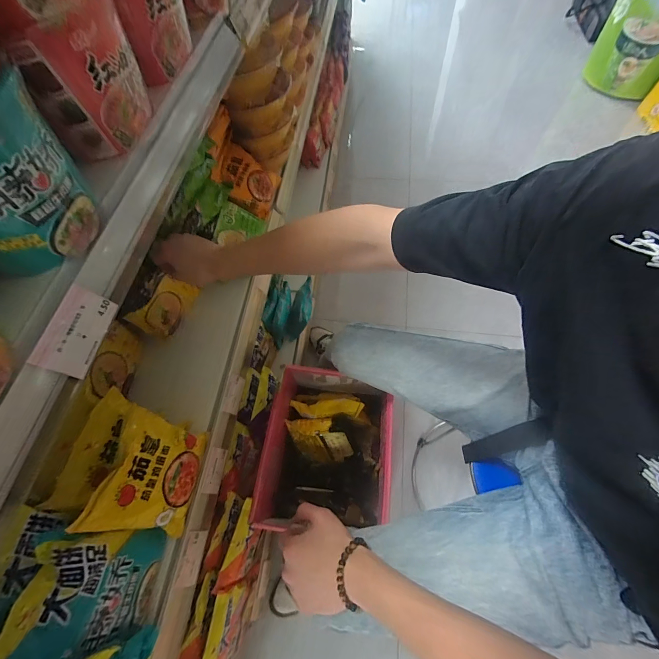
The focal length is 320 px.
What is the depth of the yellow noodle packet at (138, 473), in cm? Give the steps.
Edge pixels: (136, 405), (81, 533)
True size ≈ 19.1 cm
Apparent size = sqrt((136 - 81)^2 + (533 - 405)^2) = 139 px
Distance from the camera = focal length * true size / apparent size = 320 * 19.1 / 139 = 44.0 cm
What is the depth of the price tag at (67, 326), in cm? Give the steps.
Edge pixels: (93, 292), (53, 372)
True size ≈ 7.2 cm
Apparent size = sqrt((93 - 53)^2 + (372 - 292)^2) = 89 px
Distance from the camera = focal length * true size / apparent size = 320 * 7.2 / 89 = 25.9 cm
